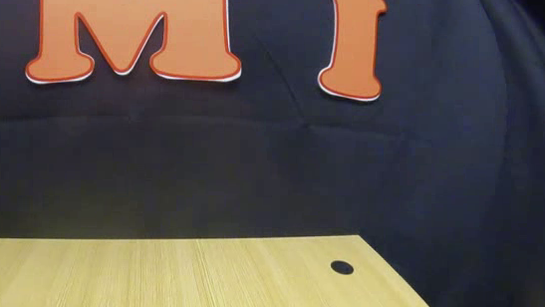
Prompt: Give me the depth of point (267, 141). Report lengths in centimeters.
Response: I'd estimate 58.6 centimeters.

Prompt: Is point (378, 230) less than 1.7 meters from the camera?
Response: Yes

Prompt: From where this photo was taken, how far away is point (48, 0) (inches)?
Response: 14.5 inches, roughly.

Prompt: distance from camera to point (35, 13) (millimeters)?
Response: It's about 368 millimeters away.

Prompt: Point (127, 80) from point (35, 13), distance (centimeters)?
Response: roughly 20.8 centimeters

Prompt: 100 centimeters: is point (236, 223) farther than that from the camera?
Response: No

